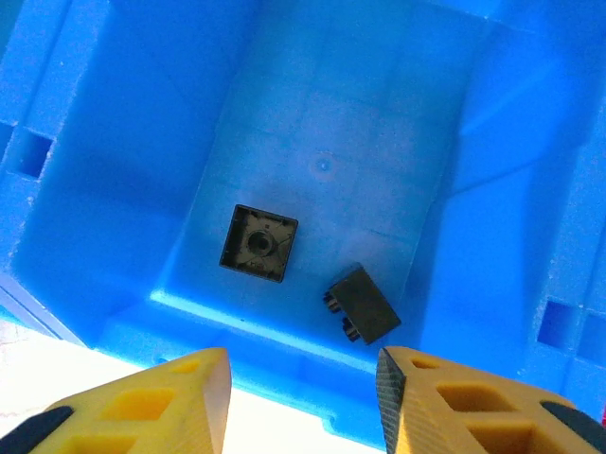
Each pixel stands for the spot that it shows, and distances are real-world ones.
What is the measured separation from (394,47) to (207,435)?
21.2cm

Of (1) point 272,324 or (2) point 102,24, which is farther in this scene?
(1) point 272,324

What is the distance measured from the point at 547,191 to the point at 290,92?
0.476 ft

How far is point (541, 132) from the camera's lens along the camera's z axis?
12.0cm

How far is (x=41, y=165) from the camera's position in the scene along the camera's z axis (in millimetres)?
99

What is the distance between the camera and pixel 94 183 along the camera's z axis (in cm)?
11.9

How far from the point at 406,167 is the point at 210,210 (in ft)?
0.362

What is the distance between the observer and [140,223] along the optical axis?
0.157 metres

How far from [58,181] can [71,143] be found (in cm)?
1.1

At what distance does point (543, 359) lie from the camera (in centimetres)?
9.2

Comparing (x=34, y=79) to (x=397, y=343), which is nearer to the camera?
(x=34, y=79)

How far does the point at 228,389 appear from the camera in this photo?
0.301 ft

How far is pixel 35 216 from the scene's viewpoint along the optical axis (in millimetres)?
99

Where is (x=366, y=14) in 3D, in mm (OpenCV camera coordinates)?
(39, -123, 212)

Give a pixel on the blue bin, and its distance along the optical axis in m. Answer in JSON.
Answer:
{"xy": [123, 123], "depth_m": 0.124}

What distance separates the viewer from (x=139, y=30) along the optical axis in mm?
118

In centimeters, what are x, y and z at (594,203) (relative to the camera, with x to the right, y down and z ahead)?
(7.6, -0.6, 9.5)

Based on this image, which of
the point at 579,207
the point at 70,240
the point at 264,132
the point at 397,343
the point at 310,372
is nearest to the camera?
the point at 579,207
